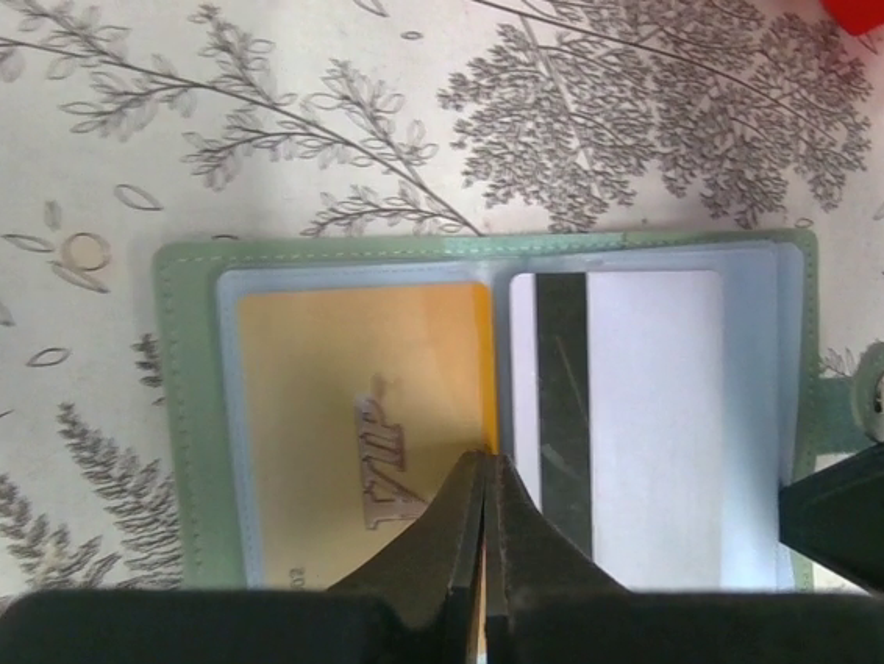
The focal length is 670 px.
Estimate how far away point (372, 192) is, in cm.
14.4
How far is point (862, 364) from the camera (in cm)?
19.2
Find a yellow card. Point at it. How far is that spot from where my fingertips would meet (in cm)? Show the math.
Where the fingertips would meet: at (487, 466), depth ≈ 14.9 cm
Yellow card: at (367, 360), depth ≈ 14.7 cm
Ahead = object depth - fingertip depth = 14.7 - 14.9 = -0.2 cm
Right of the fingertips ≈ -2.6 cm
Down from the fingertips ≈ -2.3 cm
Straight-line distance = √(ahead² + right² + down²) = √((-0.2)² + (-2.6)² + (-2.3)²) = 3.5 cm
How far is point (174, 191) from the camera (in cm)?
13.2
